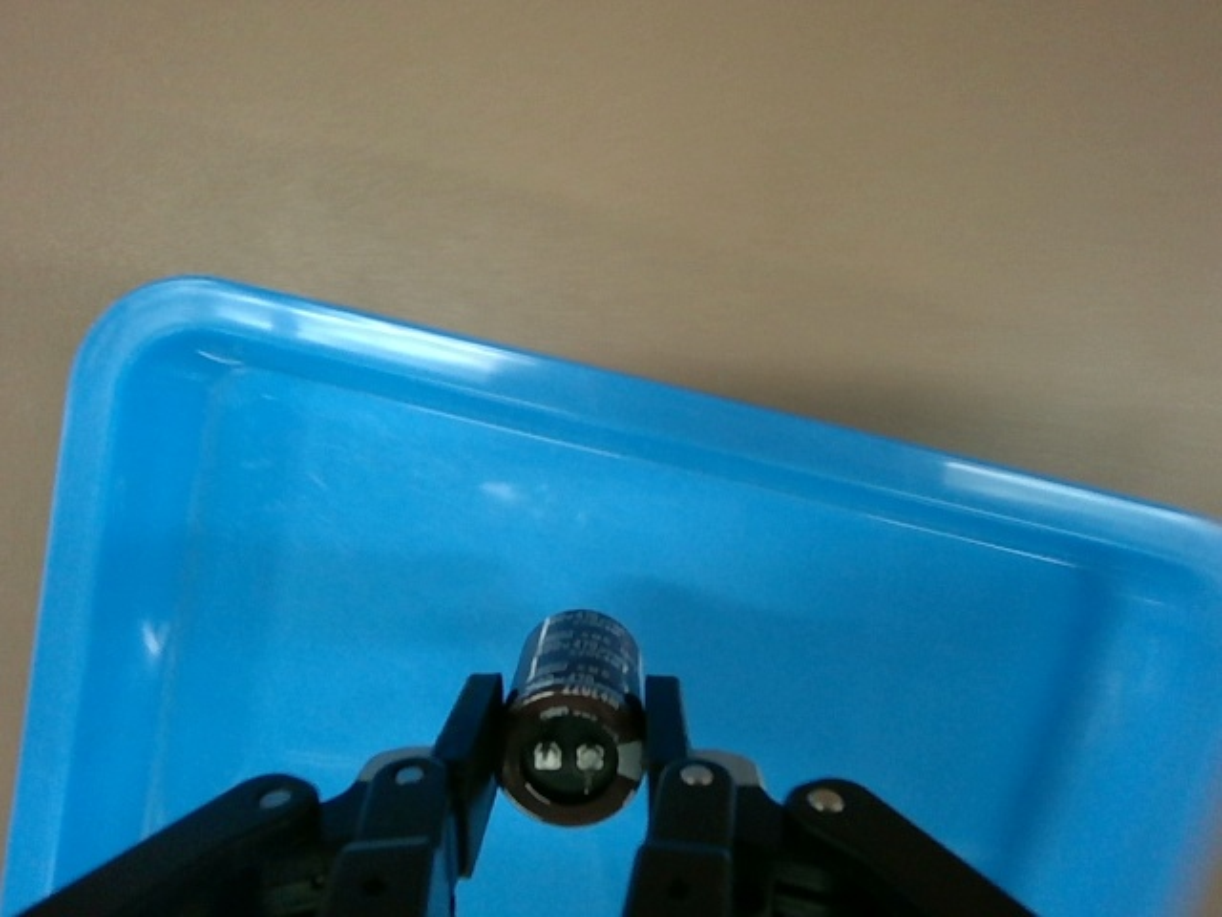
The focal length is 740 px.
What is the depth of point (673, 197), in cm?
21.5
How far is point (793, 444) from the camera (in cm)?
19.4
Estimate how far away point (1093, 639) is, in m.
0.229
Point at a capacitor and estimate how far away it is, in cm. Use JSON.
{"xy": [575, 715], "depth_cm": 14.2}
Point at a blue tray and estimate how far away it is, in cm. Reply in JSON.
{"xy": [325, 511], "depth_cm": 22.8}
